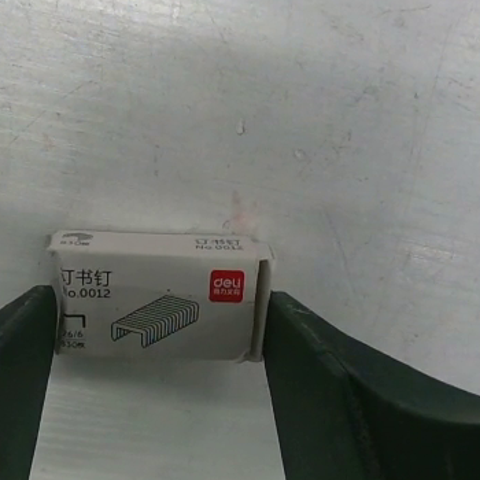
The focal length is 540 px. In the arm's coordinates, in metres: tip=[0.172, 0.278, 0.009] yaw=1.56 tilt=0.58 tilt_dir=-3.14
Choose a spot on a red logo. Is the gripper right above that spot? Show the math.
Red logo: pixel (228, 283)
Spot straight below the gripper: (157, 300)
Offset right in the picture ≈ 0.018 m
Offset up in the picture ≈ 0.011 m
Picture right, in the arm's axes = (cos(yaw), sin(yaw)) = (cos(1.56), sin(1.56)) = (0.011, 1.000)
Picture up, in the arm's axes = (-sin(yaw), cos(yaw)) = (-1.000, 0.011)
Move = offset right × picture right + offset up × picture up = 0.018 × (0.011, 1.000) + 0.011 × (-1.000, 0.011) = (-0.011, 0.018) m
Target = tip + move = (0.172, 0.278) + (-0.011, 0.018) = (0.161, 0.296) m
Distance to move = √((-0.011)² + 0.018²) = 0.021 m
Lined up (within 0.02 m)? 0.021 ≥ 0.02, so no
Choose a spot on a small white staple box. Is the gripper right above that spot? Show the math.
Small white staple box: pixel (141, 295)
Spot straight below the gripper: (157, 300)
Offset right in the picture ≈ -0.003 m
Offset up in the picture ≈ 0.007 m
Picture right, in the arm's axes = (cos(yaw), sin(yaw)) = (cos(1.56), sin(1.56)) = (0.011, 1.000)
Picture up, in the arm's axes = (-sin(yaw), cos(yaw)) = (-1.000, 0.011)
Move = offset right × picture right + offset up × picture up = -0.003 × (0.011, 1.000) + 0.007 × (-1.000, 0.011) = (-0.007, -0.003) m
Target = tip + move = (0.172, 0.278) + (-0.007, -0.003) = (0.165, 0.275) m
Distance to move = √((-0.007)² + (-0.003)²) = 0.008 m
Lined up (within 0.02 m)? 0.008 < 0.02, so yes
